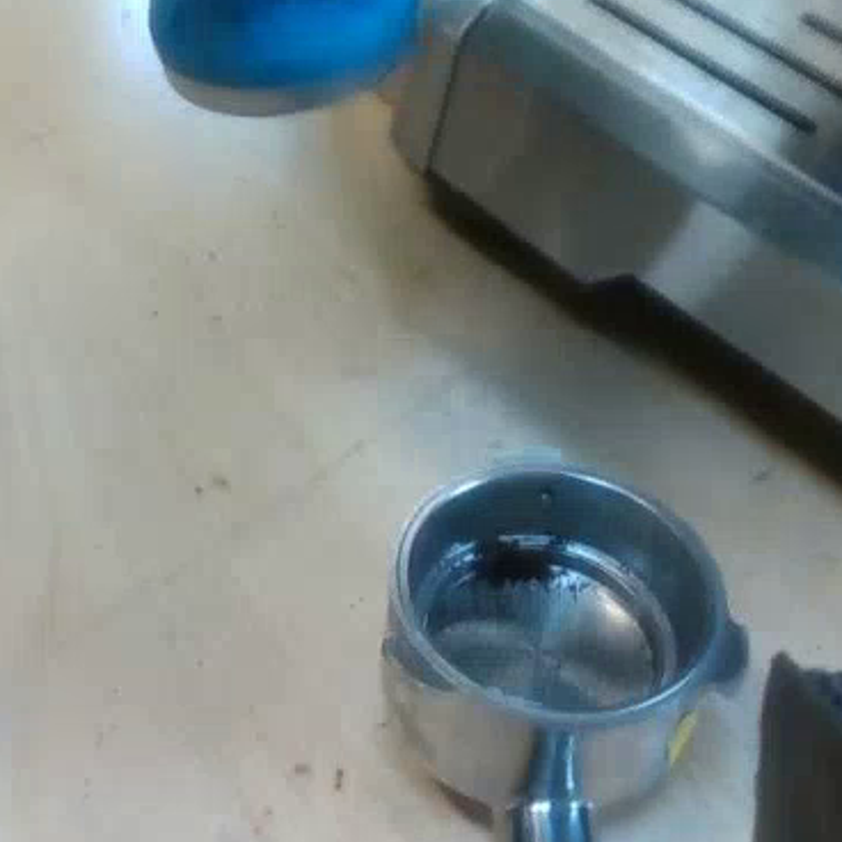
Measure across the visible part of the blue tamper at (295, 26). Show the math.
Real span: about 4.9 cm
Edges: (147, 26), (419, 26)
Span in pixels = 419 - 147 = 272 px
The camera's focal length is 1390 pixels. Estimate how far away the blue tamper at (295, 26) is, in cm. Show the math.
Distance from the camera = focal length * real span / span in pixels = 1390 * 4.9 / 272 = 25.0 cm
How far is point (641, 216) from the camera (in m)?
0.305
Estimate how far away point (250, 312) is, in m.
0.347
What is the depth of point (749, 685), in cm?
27.6
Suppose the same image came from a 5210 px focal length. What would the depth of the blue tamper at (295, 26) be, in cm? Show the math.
Distance from the camera = focal length * real span / span in pixels = 5210 * 4.9 / 272 = 93.9 cm
